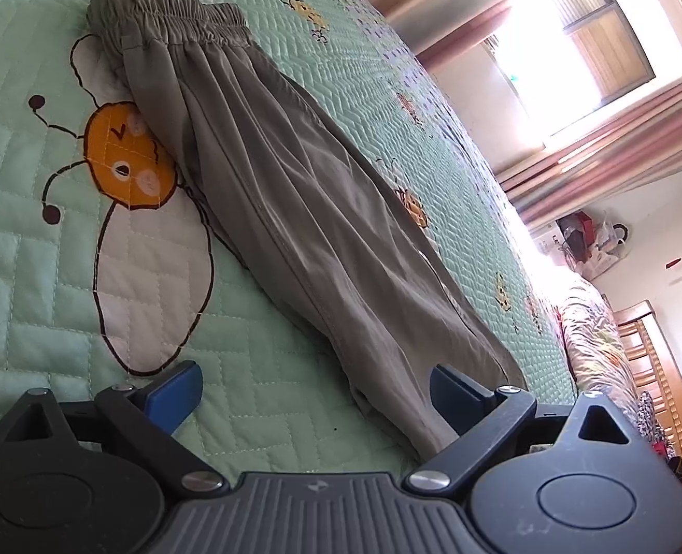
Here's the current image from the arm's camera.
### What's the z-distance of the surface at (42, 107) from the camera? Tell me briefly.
Roughly 11.5 cm.

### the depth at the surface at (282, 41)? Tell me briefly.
About 36.3 cm from the camera.

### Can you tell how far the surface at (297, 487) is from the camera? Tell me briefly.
Close to 6.0 cm.

